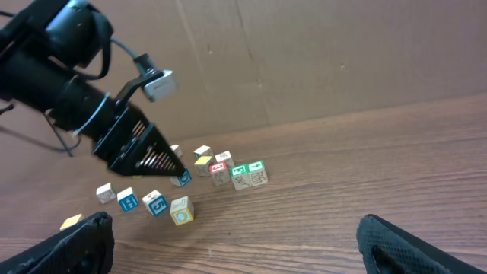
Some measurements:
**Question:** Should the robot shift its gripper right or left to close the space between the gripper and the pale cube at (221, 174)?
**Answer:** left

**Question:** From the yellow cube at (181, 205) to the pale cube at (221, 174): what is the 3D move in camera-relative left/right, up/down and forward/back? Answer in m. Use signs: + is right and up and forward.
**Answer:** [0.058, 0.040, 0.068]

